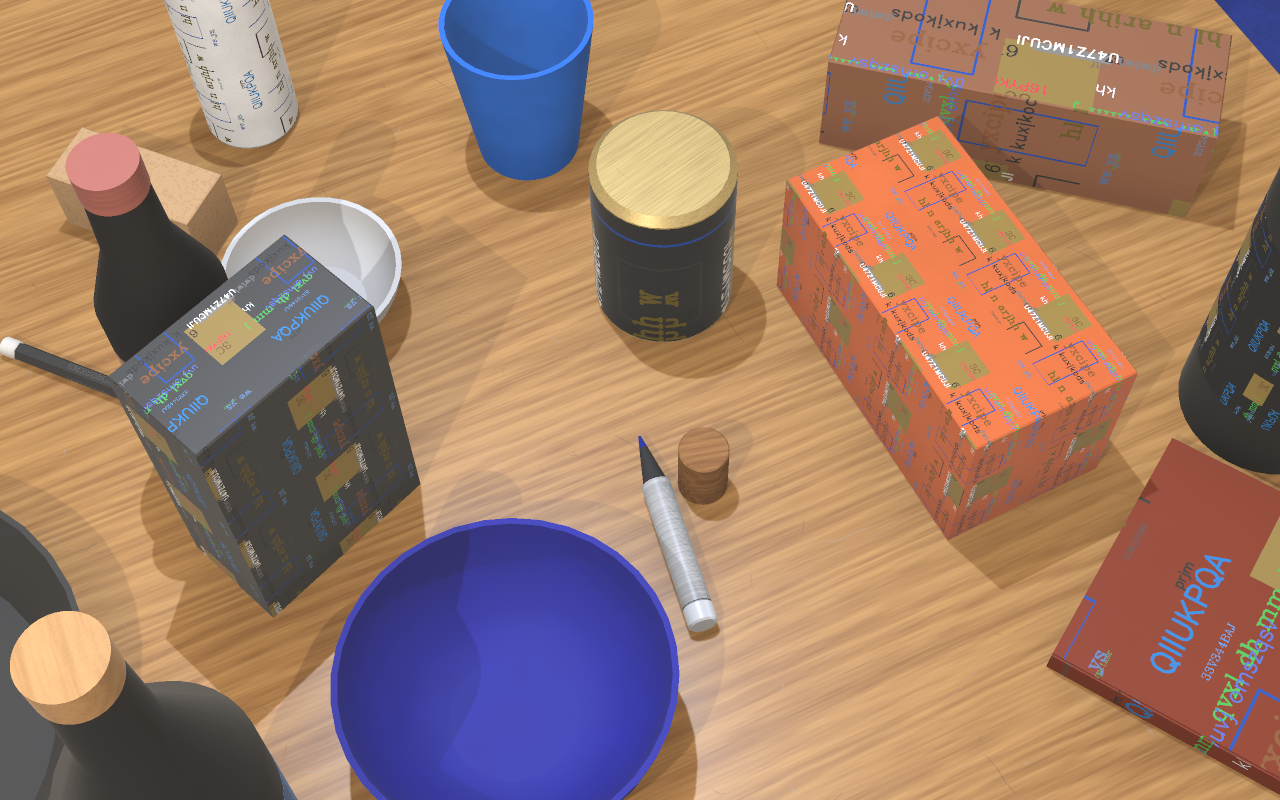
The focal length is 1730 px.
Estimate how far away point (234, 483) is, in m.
0.746
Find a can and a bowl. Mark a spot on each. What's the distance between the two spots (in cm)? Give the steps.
Can: at (663, 224), depth ≈ 83.7 cm
Bowl: at (505, 669), depth ≈ 83.1 cm
Difference in the image plane ≈ 22.7 cm
Depth difference = 83.7 − 83.1 = 0.6 cm
Distance = √(difference in the image plane² + depth difference²) = √(22.7² + 0.6²) = 22.7 cm
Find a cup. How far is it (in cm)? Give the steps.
Location: (521, 107)
Opposite edges: (459, 90), (584, 90)
Apparent size = 584 − 459 = 125 px
Actual size ≈ 6.7 cm
Depth = focal length × actual size / apparent size = 1730 × 6.7 / 125 = 92.7 cm
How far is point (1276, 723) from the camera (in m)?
0.801
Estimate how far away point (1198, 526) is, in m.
0.853
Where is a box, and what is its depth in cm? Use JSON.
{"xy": [273, 422], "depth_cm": 74.1}
